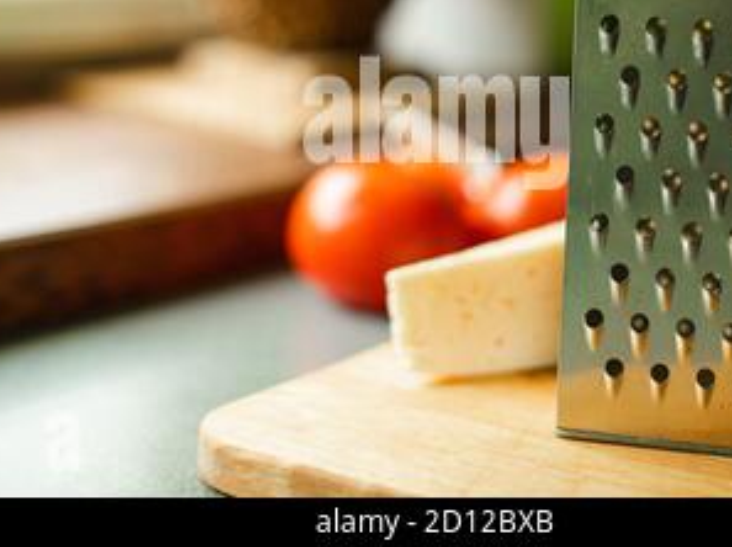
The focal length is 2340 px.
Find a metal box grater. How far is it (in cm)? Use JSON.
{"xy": [703, 178], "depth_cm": 75.3}
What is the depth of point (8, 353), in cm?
87.3
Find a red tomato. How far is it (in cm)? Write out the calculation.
Pixel: (373, 225)
Edge pixels: (289, 255), (459, 195)
Apparent span = sqrt((459 - 289)^2 + (255 - 195)^2) = 180 px
Physical span: about 7.1 cm
Distance = focal length * physical span / apparent span = 2340 * 7.1 / 180 = 92.3 cm
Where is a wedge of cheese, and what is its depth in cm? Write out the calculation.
Pixel: (481, 306)
Edge pixels: (393, 338), (563, 274)
Apparent span = sqrt((563 - 393)^2 + (338 - 274)^2) = 182 px
Physical span: about 6.4 cm
Distance = focal length * physical span / apparent span = 2340 * 6.4 / 182 = 82.3 cm
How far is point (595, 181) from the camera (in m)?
0.760
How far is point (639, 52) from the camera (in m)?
0.751
